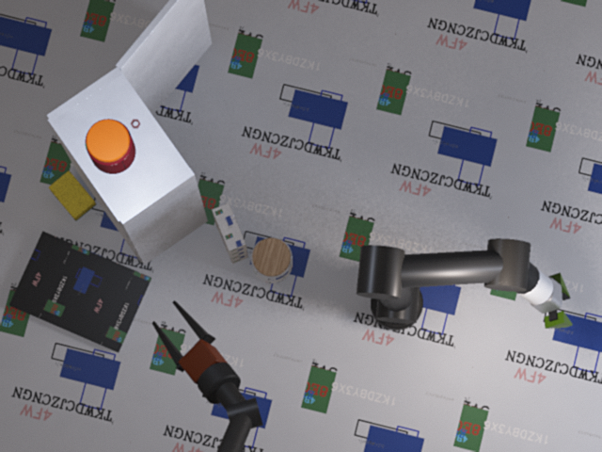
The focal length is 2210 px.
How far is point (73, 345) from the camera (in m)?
4.613
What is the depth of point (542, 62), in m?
4.704
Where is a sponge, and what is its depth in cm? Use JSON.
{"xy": [72, 195], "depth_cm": 462.5}
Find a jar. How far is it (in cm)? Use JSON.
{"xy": [110, 146], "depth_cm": 400.2}
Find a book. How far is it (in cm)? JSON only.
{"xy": [80, 291], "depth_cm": 461.5}
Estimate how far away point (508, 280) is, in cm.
424.5
